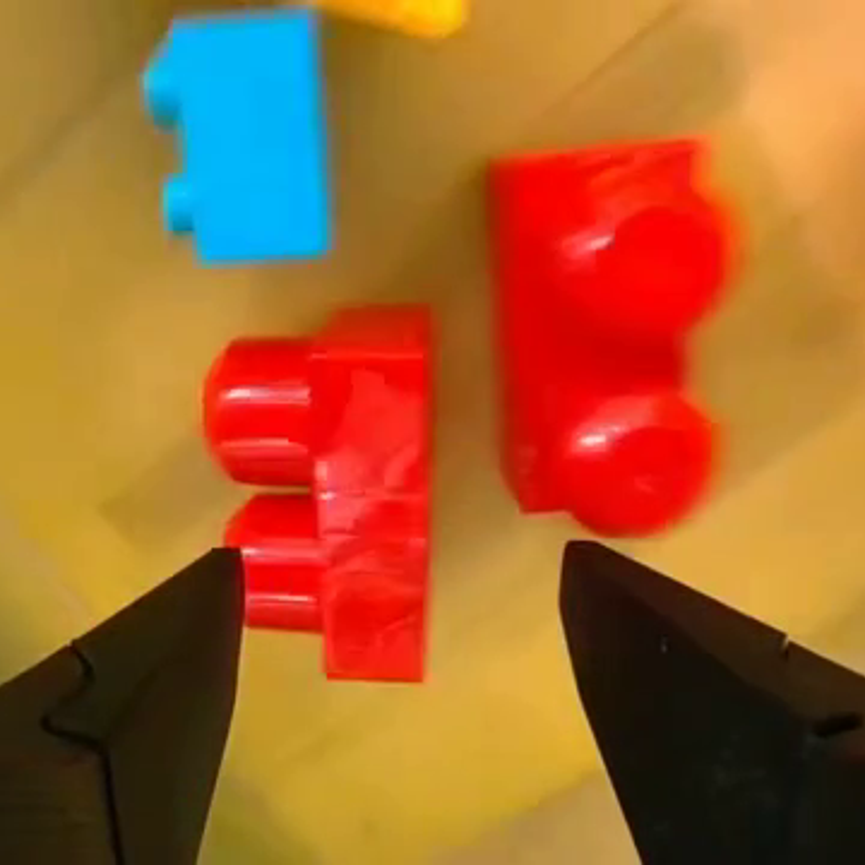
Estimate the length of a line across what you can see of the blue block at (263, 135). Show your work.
True size: about 2.1 cm
Endpoints: (174, 144), (324, 130)
Size in the image = sqrt((324 - 174)^2 + (144 - 130)^2) = 151 px
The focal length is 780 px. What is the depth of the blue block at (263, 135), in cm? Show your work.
Depth = focal length * true size / size in the image = 780 * 2.1 / 151 = 10.8 cm
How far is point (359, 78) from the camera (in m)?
0.13
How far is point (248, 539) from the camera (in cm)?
14.1
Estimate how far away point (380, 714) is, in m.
0.19
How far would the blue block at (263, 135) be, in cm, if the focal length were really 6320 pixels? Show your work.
Depth = focal length * true size / size in the image = 6320 * 2.1 / 151 = 87.9 cm
